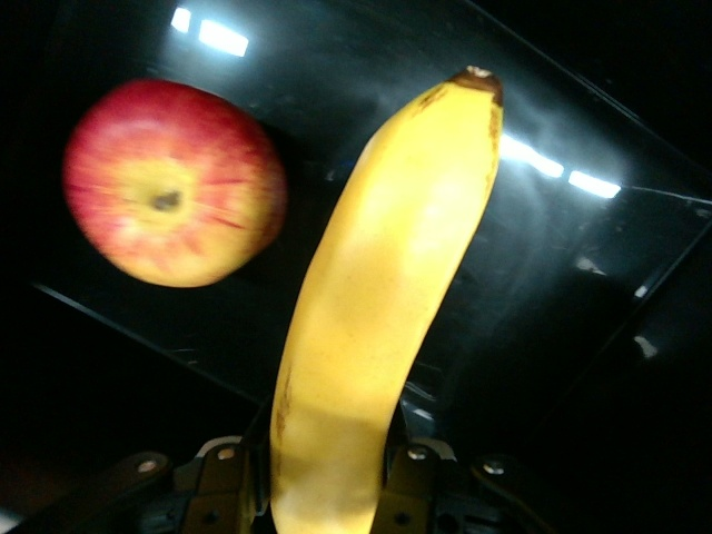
Work out how far the banana at (377, 323) is from the apple at (171, 184). Roughly is fine. Say it as you would aloud.
Three inches
Tell me how far into the scene the surface at (147, 488) sits, measured from the camera. Roughly is fine. Say it as you would aloud.
Four inches
Identify whichever of the banana at (377, 323) and the apple at (171, 184) lies farther from the camera.
The apple
Compared with the surface at (254, 239), is the surface at (403, 138) closer to the camera? True or false?
True
